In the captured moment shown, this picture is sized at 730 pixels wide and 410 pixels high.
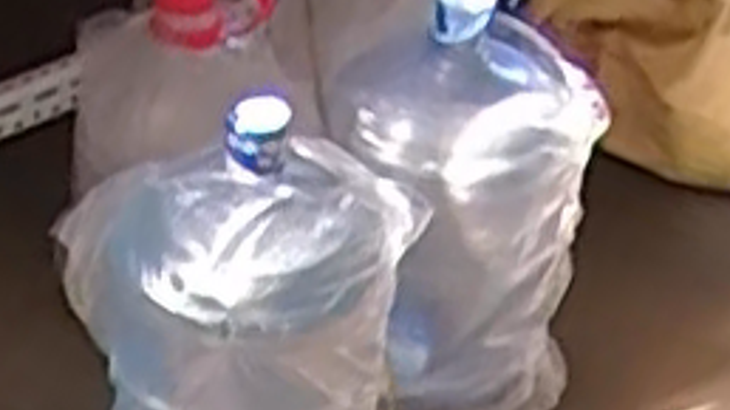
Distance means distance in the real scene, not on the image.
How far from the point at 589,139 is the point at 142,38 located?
459 mm

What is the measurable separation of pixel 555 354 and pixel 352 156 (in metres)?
0.397

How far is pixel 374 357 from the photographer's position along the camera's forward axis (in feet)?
4.849

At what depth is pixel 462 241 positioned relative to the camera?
152.5 centimetres

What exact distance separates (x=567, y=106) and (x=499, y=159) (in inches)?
3.64

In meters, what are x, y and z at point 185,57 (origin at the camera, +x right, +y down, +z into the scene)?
(-0.175, -0.143, 1.591)

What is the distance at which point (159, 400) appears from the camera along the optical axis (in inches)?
56.90

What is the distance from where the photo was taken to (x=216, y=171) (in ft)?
4.531

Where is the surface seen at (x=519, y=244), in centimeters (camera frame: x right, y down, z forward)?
(14.7, 3.8, 154.7)

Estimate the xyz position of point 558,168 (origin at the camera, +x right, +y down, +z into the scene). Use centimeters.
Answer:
(17.9, -3.4, 150.8)

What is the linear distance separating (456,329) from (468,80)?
0.820ft

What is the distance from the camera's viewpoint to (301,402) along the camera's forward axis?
1.417m

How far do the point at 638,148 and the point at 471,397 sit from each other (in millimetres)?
411

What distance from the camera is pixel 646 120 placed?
1910mm

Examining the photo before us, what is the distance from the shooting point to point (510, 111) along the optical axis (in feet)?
5.000

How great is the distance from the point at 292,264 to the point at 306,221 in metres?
0.039

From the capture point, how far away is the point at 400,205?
1.405 m

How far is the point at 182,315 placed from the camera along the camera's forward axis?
4.508 feet
